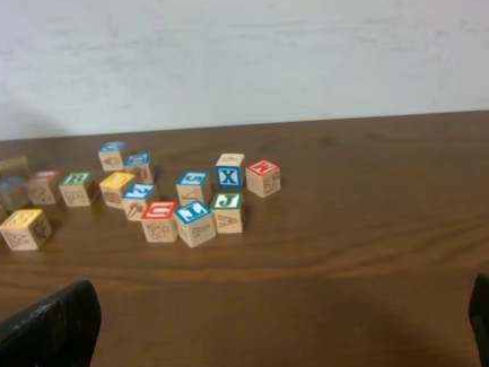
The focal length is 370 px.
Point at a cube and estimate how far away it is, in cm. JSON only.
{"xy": [26, 230], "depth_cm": 35.9}
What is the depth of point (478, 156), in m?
0.482
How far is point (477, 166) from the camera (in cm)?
46.0
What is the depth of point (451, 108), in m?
0.622
